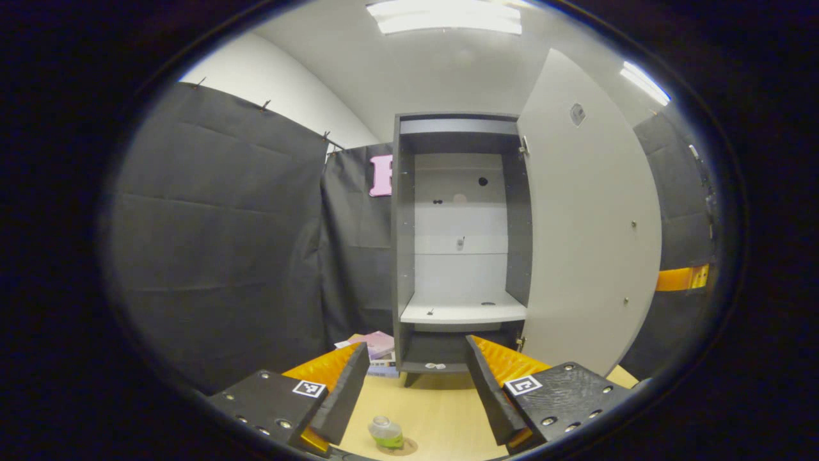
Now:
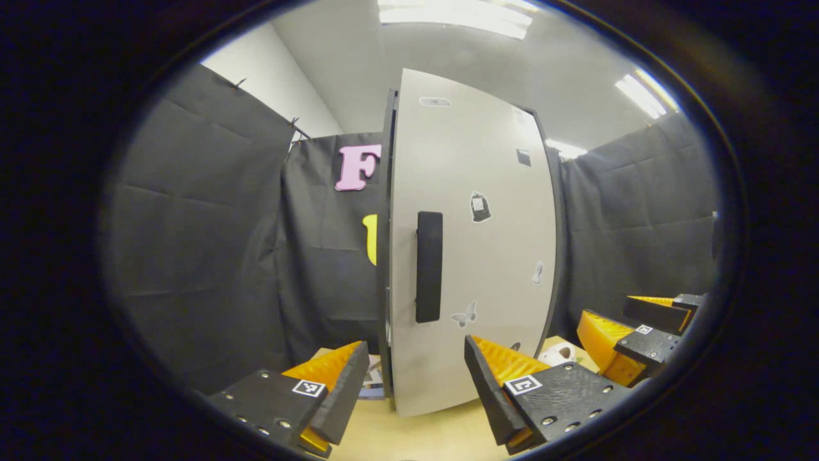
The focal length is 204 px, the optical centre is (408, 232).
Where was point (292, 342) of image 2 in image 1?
[330, 329]
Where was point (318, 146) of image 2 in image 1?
[351, 157]
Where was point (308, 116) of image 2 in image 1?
[340, 126]
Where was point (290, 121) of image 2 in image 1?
[322, 135]
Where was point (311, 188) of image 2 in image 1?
[348, 195]
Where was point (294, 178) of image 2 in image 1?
[332, 187]
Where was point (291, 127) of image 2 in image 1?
[324, 140]
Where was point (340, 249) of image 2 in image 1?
[375, 247]
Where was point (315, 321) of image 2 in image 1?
[352, 310]
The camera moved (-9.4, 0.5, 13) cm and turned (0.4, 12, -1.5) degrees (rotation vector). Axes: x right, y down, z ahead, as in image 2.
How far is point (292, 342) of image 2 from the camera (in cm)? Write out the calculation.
In image 1: (330, 329)
Lens distortion: too large to triangulate
Estimated depth ≈ 85.7 cm
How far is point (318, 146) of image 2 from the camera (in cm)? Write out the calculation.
In image 1: (351, 157)
Lens distortion: too large to triangulate
Estimated depth ≈ 117.1 cm
